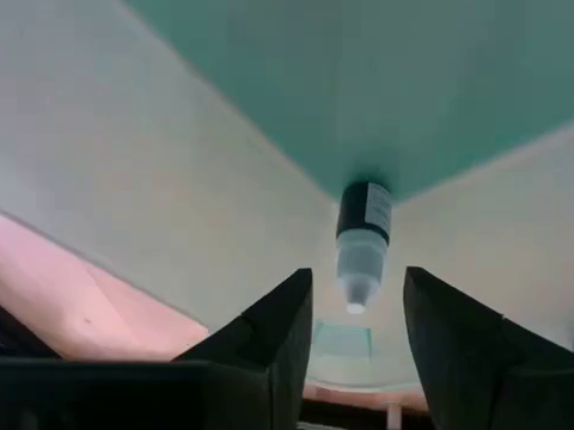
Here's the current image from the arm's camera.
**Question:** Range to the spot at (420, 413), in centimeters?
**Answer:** about 30.7 cm

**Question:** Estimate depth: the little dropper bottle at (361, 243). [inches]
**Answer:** about 4.8 in

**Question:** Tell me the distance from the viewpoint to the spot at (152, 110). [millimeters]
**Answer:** about 140 mm

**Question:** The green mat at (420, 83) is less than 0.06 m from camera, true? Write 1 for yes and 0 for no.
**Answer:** 0

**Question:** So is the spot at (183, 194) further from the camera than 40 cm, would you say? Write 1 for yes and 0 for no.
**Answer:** 0

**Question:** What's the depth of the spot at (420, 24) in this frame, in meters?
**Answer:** about 0.099 m

